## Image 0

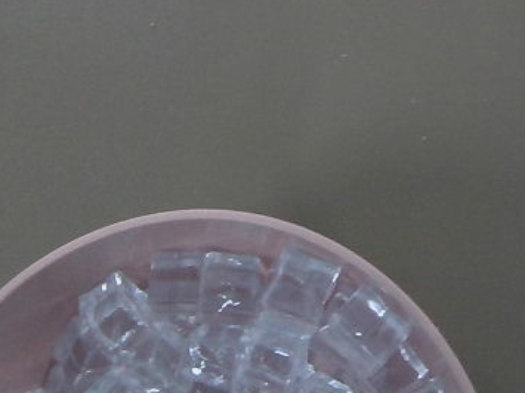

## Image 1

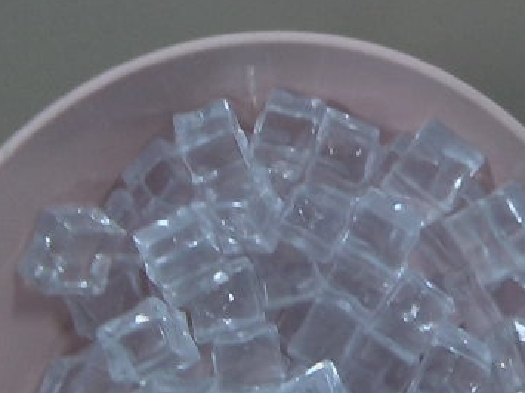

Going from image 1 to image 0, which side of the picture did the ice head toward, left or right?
right
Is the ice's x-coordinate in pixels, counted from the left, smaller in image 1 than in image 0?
yes
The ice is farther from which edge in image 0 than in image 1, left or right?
left
